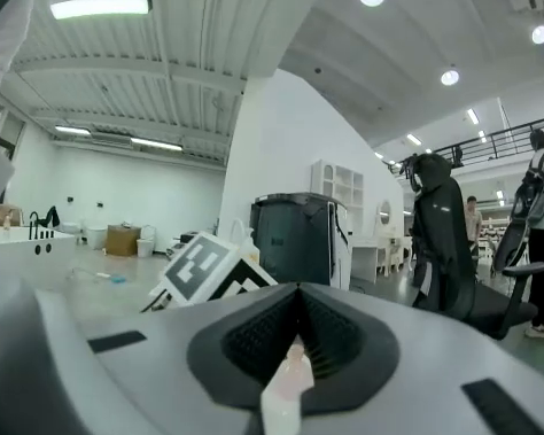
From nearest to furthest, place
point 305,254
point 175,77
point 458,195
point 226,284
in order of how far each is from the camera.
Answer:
1. point 226,284
2. point 458,195
3. point 305,254
4. point 175,77

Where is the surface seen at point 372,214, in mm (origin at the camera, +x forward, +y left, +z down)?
(3075, -1970, -32)

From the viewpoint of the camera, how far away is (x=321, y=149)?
2692 mm

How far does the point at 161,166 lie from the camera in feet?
13.68

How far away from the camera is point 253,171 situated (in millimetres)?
1509

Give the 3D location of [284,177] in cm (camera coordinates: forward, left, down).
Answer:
(242.3, -16.6, -57.1)

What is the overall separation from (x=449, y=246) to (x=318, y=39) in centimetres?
553.2

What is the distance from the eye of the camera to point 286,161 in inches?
95.74

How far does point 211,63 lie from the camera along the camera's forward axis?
157.0cm

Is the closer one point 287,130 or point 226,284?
point 226,284

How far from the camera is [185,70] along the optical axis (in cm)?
159.7

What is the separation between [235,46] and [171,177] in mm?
3767

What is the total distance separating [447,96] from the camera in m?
3.13

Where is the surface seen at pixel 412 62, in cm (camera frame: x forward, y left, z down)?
(290.9, -409.9, -460.6)

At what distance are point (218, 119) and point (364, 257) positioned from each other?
11.403ft

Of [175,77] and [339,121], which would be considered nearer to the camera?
[175,77]

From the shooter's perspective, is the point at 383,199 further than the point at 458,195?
Yes

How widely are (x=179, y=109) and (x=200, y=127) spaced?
2.141 ft

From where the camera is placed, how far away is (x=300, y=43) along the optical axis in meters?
3.31

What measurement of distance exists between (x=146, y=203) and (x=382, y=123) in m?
8.42

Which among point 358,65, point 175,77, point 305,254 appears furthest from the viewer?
point 358,65

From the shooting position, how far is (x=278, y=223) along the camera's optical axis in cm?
117.2

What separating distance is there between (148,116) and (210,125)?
1.30 m
